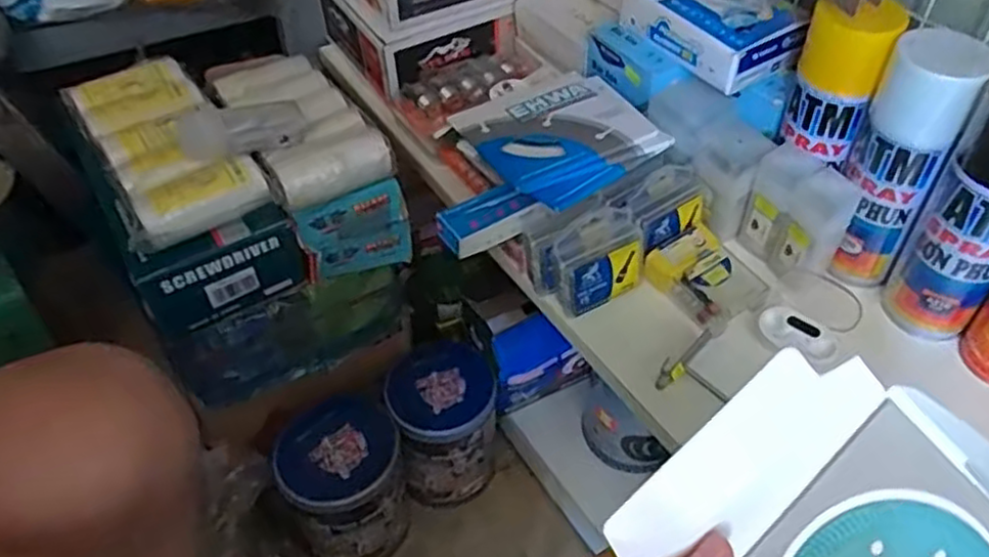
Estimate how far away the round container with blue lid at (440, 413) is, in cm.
79.1
